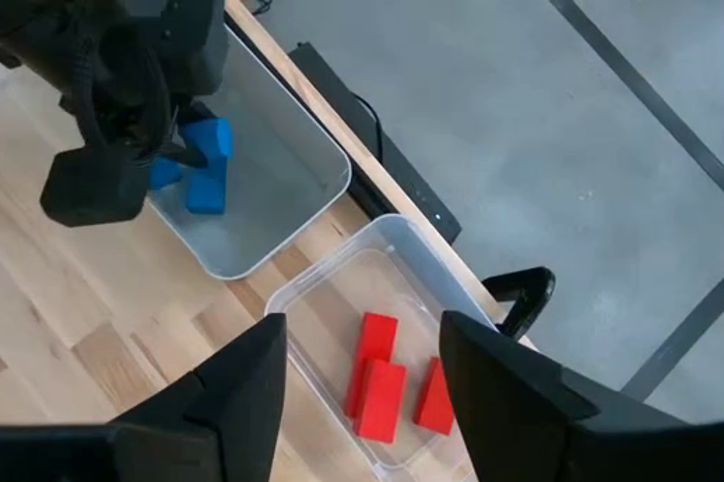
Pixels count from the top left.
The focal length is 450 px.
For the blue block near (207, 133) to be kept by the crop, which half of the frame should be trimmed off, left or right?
Right

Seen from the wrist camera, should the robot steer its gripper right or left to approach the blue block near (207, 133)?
Left

